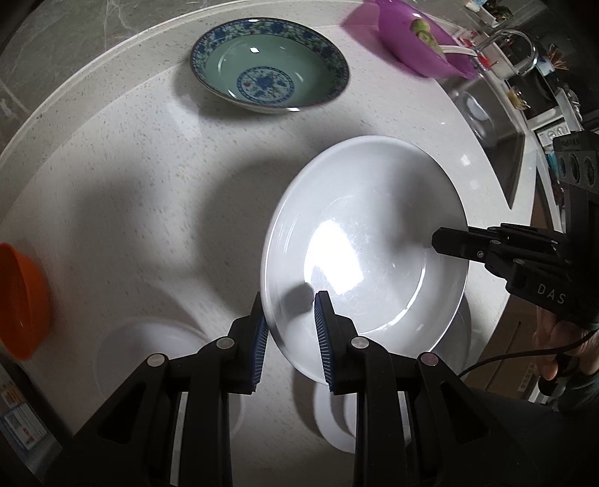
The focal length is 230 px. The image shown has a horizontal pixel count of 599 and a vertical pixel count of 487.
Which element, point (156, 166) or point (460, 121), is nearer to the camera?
point (156, 166)

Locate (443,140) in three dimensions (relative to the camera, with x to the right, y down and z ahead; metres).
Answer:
(0.227, -0.152, 0.270)

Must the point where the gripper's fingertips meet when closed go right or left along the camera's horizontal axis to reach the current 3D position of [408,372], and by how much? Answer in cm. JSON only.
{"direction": "right", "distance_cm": 4.2}

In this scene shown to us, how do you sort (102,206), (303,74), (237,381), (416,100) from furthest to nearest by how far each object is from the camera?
(416,100)
(303,74)
(102,206)
(237,381)

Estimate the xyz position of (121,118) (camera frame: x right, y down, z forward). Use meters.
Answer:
(-0.149, -0.107, 0.138)

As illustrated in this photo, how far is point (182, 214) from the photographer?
0.530ft

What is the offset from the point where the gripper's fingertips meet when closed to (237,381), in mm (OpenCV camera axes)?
(-18, 11, -67)

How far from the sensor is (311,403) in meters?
0.199

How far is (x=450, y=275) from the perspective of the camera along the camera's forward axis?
6.16 inches

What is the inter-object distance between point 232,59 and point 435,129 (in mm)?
288

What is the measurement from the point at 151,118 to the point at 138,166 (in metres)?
0.044

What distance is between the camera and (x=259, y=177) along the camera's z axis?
182 mm

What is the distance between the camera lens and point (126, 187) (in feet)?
0.475

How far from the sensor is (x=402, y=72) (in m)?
0.247

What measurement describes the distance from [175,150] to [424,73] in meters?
0.399

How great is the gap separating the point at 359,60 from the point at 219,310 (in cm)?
32.6

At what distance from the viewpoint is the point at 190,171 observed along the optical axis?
0.534ft

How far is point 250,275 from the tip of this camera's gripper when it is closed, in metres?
0.061

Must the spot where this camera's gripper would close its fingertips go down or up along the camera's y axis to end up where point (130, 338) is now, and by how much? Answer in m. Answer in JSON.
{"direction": "down", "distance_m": 0.046}

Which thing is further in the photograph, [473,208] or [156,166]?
[473,208]

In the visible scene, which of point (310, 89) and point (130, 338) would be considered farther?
point (310, 89)

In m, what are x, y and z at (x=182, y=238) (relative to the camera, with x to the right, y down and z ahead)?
(-0.085, -0.002, 0.162)

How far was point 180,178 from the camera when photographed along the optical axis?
0.526ft

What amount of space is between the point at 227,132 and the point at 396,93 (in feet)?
0.757

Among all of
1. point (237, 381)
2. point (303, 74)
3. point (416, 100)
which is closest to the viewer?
point (237, 381)

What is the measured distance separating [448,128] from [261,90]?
0.301 metres

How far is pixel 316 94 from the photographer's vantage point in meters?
0.194
